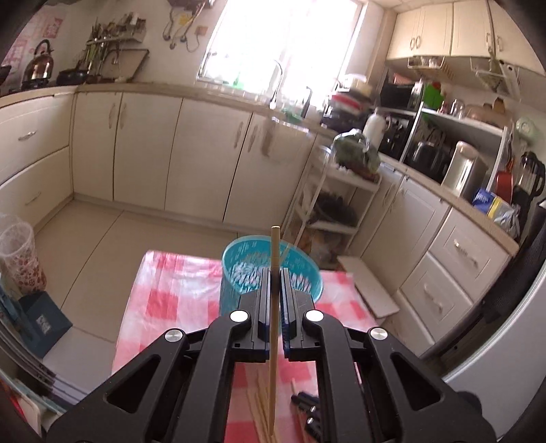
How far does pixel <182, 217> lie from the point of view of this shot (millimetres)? ~1201 millimetres
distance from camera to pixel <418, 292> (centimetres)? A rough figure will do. ~69 centimetres
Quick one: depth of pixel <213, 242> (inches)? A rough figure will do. ~47 inches
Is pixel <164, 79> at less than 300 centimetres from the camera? yep
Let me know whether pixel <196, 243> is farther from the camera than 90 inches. nope
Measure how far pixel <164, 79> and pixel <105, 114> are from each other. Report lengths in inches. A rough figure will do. ~24 inches
